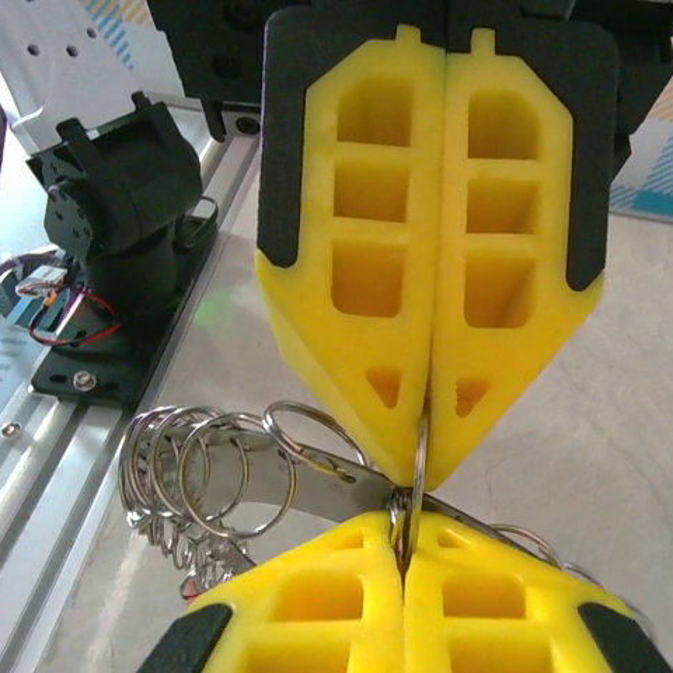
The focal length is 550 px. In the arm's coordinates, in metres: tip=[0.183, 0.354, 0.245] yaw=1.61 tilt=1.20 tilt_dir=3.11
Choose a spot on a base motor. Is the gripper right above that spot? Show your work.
Base motor: at (121, 196)
Spot straight below the gripper: (403, 546)
Gap right in the image ≈ -0.140 m
Gap up in the image ≈ 0.233 m
Image right, in the arm's axes = (cos(yaw), sin(yaw)) = (cos(1.61), sin(1.61)) = (-0.039, 0.999)
Image up, in the arm's axes = (-sin(yaw), cos(yaw)) = (-0.999, -0.039)
Move = gap right · image right + gap up · image up = -0.140 · (-0.039, 0.999) + 0.233 · (-0.999, -0.039) = (-0.227, -0.149) m
Goal = tip + move = (0.183, 0.354) + (-0.227, -0.149) = (-0.044, 0.205) m
Length of the move = √((-0.227)² + (-0.149)²) = 0.272 m
Lined up (within 0.02 m)? 0.272 ≥ 0.02, so no
